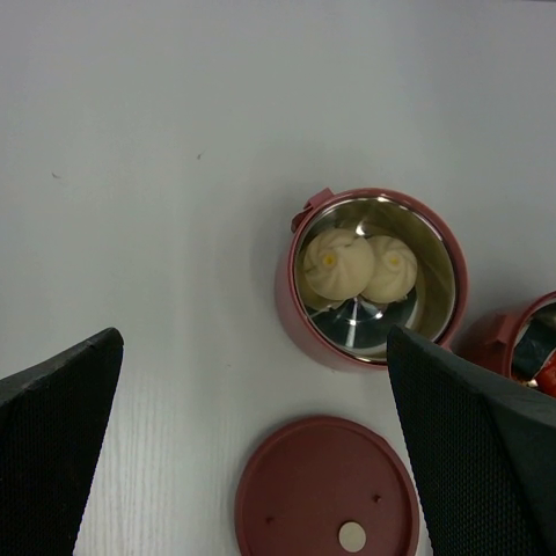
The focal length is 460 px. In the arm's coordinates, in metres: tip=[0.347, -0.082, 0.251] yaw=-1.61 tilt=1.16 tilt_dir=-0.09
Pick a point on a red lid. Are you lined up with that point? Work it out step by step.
Red lid: pixel (323, 474)
Spot straight below the gripper: (222, 381)
Error right in the picture ≈ 0.082 m
Error up in the picture ≈ -0.074 m
Picture right, in the arm's axes = (cos(yaw), sin(yaw)) = (cos(-1.61), sin(-1.61)) = (-0.039, -0.999)
Picture up, in the arm's axes = (-sin(yaw), cos(yaw)) = (0.999, -0.039)
Move = error right × picture right + error up × picture up = 0.082 × (-0.039, -0.999) + (-0.074) × (0.999, -0.039) = (-0.077, -0.079) m
New position = tip + move = (0.347, -0.082) + (-0.077, -0.079) = (0.270, -0.161) m
Length of the move = √((-0.077)² + (-0.079)²) = 0.110 m
Lined up (within 0.02 m)? 0.110 ≥ 0.02, so no
